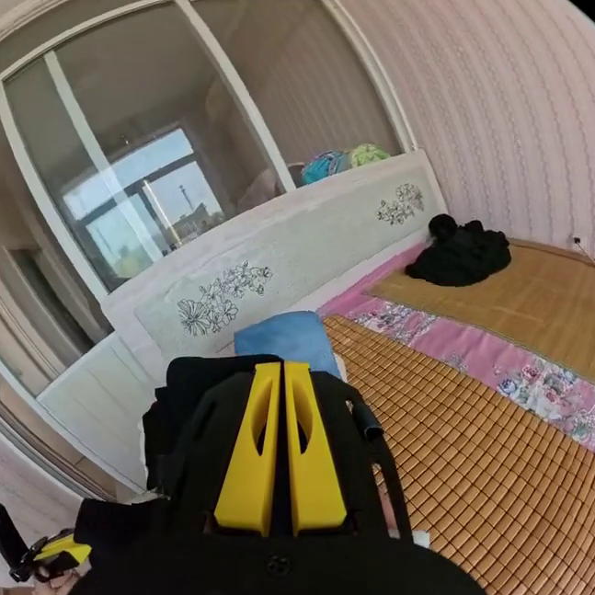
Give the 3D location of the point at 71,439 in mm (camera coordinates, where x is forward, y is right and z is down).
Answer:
(801, -1066, 584)

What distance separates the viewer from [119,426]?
914mm

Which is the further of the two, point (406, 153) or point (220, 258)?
point (406, 153)

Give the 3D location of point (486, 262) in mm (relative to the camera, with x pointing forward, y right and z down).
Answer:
(952, 781, -189)

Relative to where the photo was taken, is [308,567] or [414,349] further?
[414,349]

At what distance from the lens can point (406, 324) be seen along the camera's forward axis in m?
0.852

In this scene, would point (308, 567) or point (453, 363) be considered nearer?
point (308, 567)

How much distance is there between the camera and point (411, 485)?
0.387 meters

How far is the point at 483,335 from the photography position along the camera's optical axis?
66.4 centimetres

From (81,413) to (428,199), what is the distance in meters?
2.022

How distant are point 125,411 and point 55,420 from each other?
14.21 inches

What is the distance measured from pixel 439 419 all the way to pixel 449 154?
1364 mm

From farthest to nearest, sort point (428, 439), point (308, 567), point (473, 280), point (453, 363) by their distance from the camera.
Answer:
point (473, 280) → point (453, 363) → point (428, 439) → point (308, 567)

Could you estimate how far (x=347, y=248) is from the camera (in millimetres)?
1179

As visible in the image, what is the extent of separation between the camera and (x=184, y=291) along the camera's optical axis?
3.076 feet

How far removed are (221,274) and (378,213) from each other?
2.542ft

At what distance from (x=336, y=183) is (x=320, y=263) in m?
0.364

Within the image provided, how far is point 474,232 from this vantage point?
45.46 inches

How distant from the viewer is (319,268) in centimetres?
113.9

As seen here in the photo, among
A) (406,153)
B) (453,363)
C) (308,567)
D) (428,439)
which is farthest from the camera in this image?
(406,153)

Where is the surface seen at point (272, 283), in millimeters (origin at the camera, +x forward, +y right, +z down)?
(1068, -100, -58)

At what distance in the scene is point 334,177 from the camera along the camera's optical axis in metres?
1.113

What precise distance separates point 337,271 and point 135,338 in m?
0.888
